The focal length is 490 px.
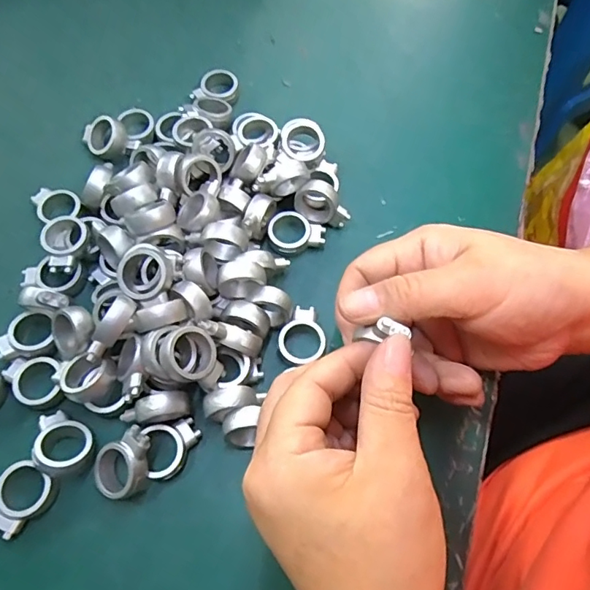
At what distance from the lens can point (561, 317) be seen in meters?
0.208

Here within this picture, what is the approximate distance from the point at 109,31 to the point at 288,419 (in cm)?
33.9

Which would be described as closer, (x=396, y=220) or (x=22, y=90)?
(x=396, y=220)

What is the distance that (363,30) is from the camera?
380mm

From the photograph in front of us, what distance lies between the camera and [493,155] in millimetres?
331

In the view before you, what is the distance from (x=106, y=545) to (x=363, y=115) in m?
0.299

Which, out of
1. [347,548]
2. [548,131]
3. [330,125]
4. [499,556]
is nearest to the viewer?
[347,548]

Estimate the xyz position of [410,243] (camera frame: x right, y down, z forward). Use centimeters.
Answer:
(5.4, -2.4, 23.1)

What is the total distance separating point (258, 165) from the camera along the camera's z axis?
0.292m

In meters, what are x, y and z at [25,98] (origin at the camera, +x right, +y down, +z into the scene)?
(-0.187, -0.136, 0.340)

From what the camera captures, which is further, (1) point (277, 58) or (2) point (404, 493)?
(1) point (277, 58)

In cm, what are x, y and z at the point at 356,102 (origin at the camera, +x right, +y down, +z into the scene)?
(4.4, -13.7, 35.0)

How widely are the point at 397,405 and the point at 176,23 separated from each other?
34.1 centimetres

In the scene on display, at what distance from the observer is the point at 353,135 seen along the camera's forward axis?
1.107ft

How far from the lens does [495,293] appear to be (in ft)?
0.652

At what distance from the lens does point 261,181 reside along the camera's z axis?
11.04 inches

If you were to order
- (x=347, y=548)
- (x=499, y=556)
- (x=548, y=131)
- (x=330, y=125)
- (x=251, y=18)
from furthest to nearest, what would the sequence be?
(x=548, y=131) → (x=251, y=18) → (x=330, y=125) → (x=499, y=556) → (x=347, y=548)

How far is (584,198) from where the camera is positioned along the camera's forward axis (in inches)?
20.47

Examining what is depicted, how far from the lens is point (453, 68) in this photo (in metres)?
0.362

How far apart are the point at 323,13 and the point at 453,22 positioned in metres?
0.101

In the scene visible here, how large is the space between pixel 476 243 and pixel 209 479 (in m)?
0.170

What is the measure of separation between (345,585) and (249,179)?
21.5cm
